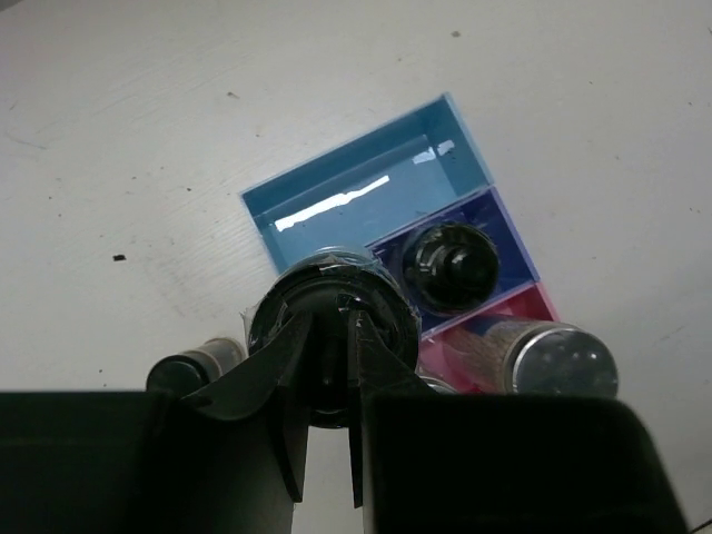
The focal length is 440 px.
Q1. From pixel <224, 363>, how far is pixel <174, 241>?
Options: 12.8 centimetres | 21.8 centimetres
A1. 12.8 centimetres

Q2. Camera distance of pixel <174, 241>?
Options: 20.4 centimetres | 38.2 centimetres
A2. 38.2 centimetres

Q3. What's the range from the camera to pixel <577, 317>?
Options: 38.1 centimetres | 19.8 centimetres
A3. 38.1 centimetres

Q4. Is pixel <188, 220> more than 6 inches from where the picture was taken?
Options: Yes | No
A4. Yes

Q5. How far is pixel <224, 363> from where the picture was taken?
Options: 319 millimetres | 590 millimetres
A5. 319 millimetres

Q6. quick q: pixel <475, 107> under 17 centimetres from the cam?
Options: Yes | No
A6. No

